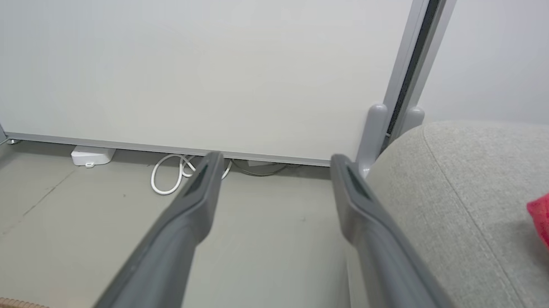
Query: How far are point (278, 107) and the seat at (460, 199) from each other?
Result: Estimated: 17.2 inches.
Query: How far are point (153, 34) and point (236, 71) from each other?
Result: Estimated: 6.9 inches.
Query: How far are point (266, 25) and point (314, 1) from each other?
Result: Estimated: 3.8 inches.
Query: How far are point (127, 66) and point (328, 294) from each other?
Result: Estimated: 23.7 inches.
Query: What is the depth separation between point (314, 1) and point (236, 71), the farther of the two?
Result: Roughly 3.3 inches farther from the camera.
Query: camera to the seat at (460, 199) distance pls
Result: Close to 8.5 inches.
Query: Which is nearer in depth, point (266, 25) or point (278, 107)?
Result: point (266, 25)
